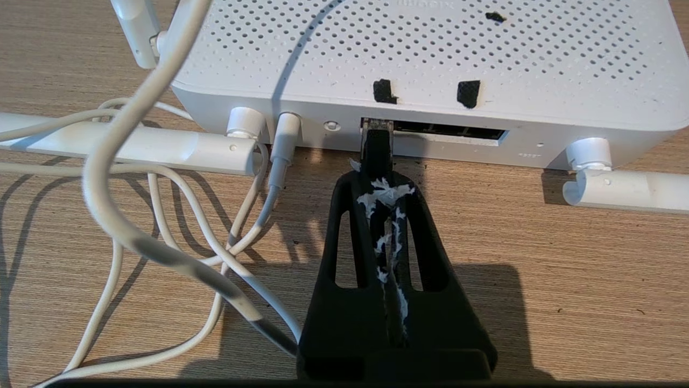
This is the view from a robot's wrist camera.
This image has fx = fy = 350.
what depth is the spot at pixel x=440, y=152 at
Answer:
14.6 centimeters
